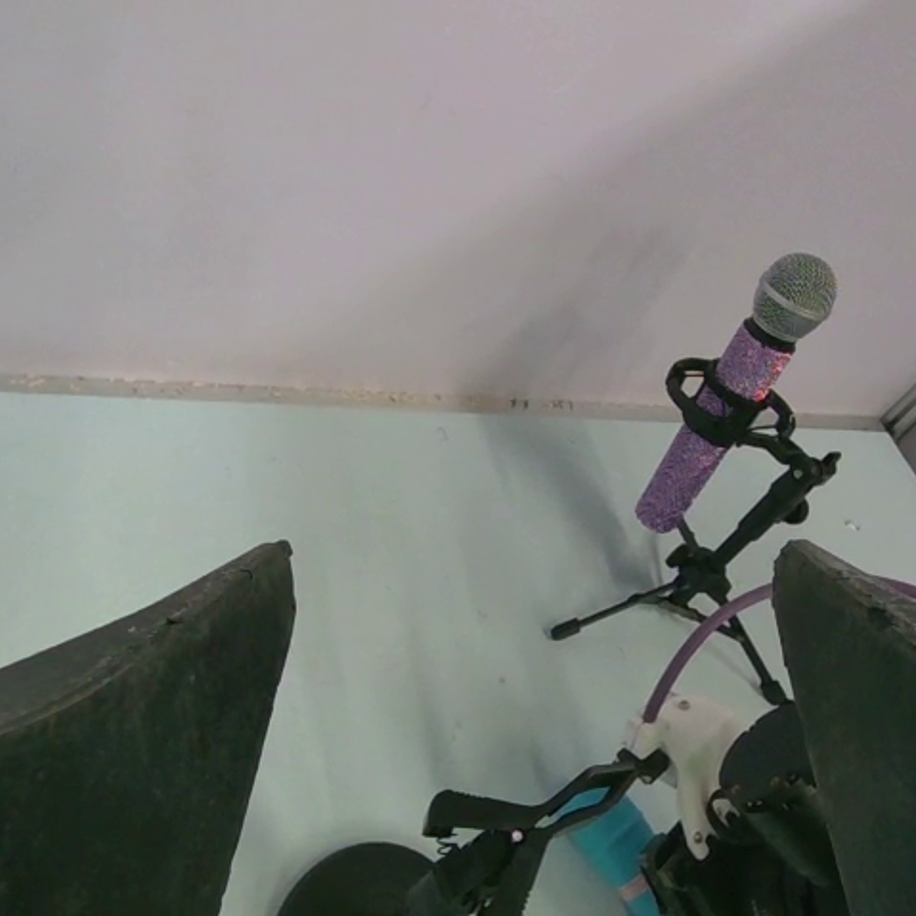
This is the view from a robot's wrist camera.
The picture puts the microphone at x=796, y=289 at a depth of 0.523 metres.
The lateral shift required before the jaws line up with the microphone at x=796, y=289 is 0.165 metres right.
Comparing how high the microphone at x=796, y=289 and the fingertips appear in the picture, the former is higher.
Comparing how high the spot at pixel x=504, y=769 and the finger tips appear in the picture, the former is lower.
